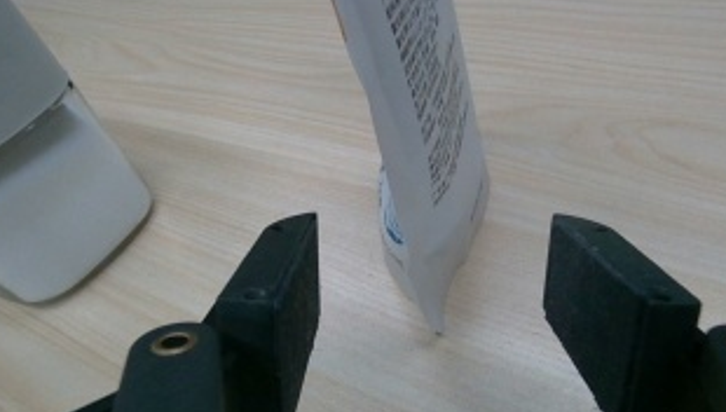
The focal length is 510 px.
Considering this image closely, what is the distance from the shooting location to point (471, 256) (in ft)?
0.615

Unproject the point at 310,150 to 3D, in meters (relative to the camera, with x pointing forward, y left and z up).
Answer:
(0.249, 0.025, 0.026)

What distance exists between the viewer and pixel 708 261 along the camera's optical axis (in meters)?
0.166

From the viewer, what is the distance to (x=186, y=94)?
12.18 inches

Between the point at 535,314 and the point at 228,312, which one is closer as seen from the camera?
the point at 228,312

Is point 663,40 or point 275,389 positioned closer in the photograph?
point 275,389

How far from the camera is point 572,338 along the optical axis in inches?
3.37

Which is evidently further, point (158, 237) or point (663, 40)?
point (663, 40)

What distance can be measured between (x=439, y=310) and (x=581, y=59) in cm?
16.8

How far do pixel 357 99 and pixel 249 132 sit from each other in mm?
59

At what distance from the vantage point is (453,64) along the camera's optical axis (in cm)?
14.5

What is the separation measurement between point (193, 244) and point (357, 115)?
0.102m

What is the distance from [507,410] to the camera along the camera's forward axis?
0.482 feet

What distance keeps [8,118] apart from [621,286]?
18.9cm

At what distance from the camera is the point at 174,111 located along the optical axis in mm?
300

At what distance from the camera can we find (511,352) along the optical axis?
0.159 meters

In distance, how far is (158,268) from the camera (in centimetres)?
21.5

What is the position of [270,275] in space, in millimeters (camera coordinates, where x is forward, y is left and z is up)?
(79, 14, -11)

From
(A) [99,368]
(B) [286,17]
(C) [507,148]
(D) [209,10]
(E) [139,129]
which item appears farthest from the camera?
(D) [209,10]

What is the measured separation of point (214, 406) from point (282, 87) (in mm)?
255

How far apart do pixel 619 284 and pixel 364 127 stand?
7.57 inches

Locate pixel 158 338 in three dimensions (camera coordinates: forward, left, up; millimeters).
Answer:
(70, 28, -18)

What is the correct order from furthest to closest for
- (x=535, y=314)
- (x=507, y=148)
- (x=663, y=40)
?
(x=663, y=40), (x=507, y=148), (x=535, y=314)
